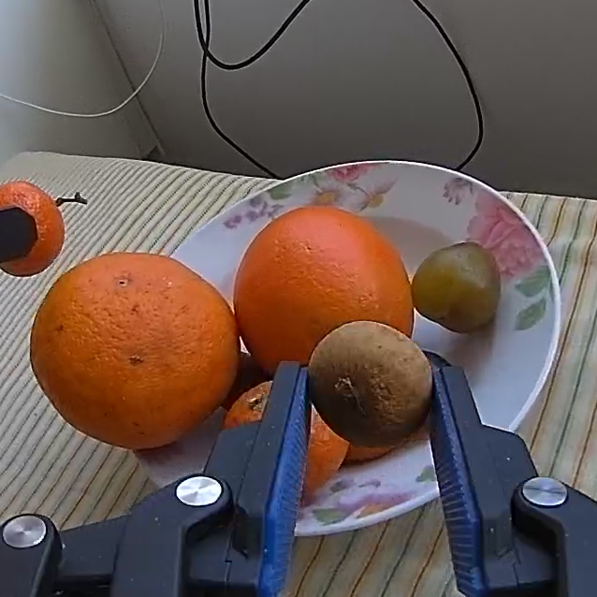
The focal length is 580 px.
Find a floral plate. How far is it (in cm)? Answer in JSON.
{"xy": [429, 209], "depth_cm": 25.0}
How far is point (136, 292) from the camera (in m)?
0.17
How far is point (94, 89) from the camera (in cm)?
59.7
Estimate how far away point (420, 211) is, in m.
0.25
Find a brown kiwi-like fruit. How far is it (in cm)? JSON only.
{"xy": [367, 373], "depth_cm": 10.8}
